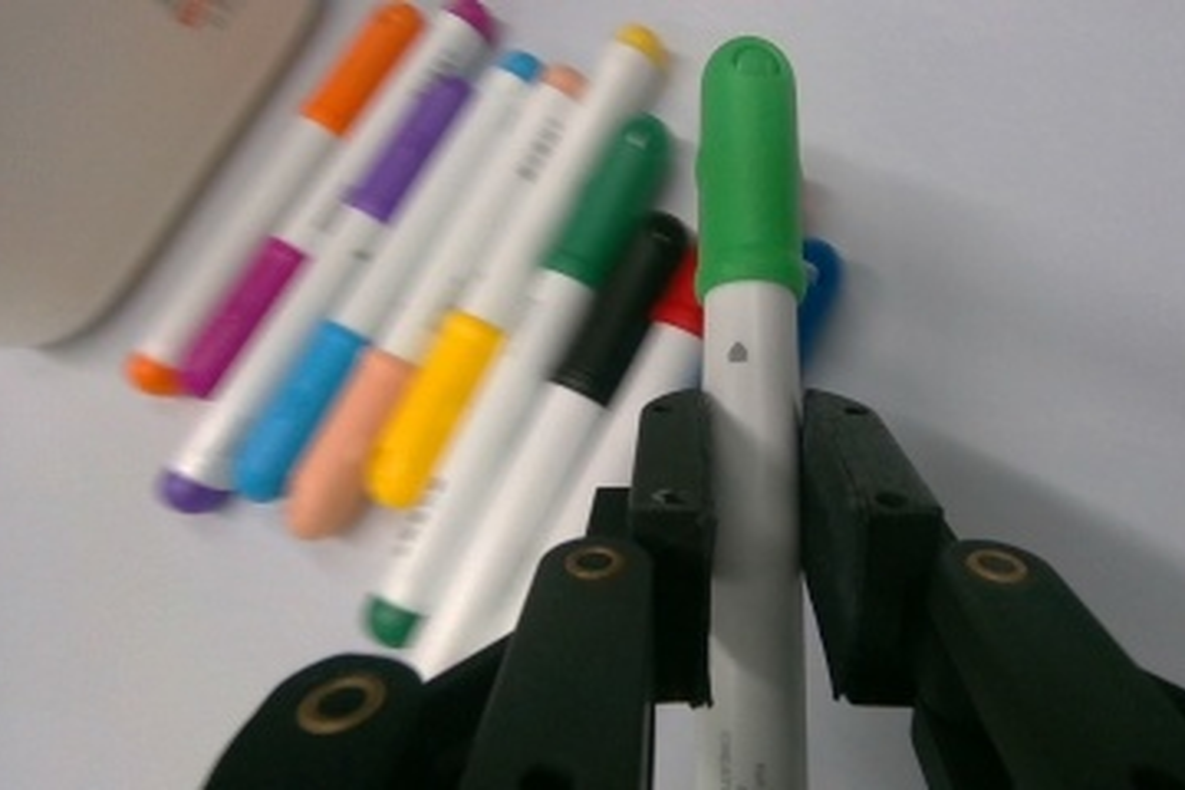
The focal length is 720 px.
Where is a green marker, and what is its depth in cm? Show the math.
Position in the image: (748, 314)
Endpoints: (713, 413), (802, 412)
Span in the image = √((802 − 713)² + (413 − 412)²) = 89 px
Actual span ≈ 1.2 cm
Distance = focal length × actual span / span in the image = 720 × 1.2 / 89 = 9.7 cm
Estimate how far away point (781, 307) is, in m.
0.104
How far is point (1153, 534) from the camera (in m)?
0.134
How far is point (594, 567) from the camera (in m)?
0.071
